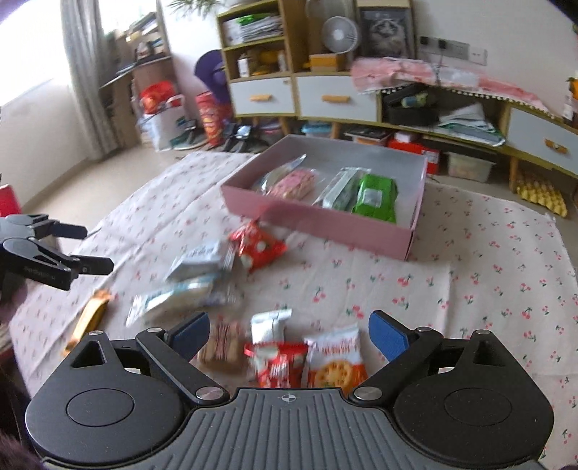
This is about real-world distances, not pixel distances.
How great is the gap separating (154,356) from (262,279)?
0.714 feet

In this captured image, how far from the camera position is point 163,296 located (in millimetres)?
255

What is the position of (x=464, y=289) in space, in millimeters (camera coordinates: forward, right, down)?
(240, 183, 42)

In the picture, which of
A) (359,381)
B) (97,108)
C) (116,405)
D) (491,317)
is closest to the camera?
(116,405)

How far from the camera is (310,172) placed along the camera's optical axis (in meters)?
0.391

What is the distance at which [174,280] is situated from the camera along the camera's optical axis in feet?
0.909

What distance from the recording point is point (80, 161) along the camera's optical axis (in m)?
1.932

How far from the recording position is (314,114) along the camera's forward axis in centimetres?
112.2

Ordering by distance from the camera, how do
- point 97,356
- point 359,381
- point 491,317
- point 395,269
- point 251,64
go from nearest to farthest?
point 97,356 < point 359,381 < point 491,317 < point 395,269 < point 251,64

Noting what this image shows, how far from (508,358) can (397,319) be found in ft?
0.585

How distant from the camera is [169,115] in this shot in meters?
1.564

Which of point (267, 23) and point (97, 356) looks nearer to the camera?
point (97, 356)

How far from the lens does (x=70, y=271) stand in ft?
0.593

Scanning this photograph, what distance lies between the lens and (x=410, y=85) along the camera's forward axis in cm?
82.1

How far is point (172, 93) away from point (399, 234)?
1.914 m

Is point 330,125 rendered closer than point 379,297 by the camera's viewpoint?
No

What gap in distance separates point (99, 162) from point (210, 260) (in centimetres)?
265.0

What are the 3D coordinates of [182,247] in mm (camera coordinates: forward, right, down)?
(343, -145, -2)

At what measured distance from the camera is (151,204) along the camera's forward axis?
17.95 inches

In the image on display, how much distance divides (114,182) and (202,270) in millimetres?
1771

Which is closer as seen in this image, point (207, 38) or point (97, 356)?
point (97, 356)

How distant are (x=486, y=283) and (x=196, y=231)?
1.238 feet

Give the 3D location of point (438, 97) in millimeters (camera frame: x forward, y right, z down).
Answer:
(876, 624, -638)
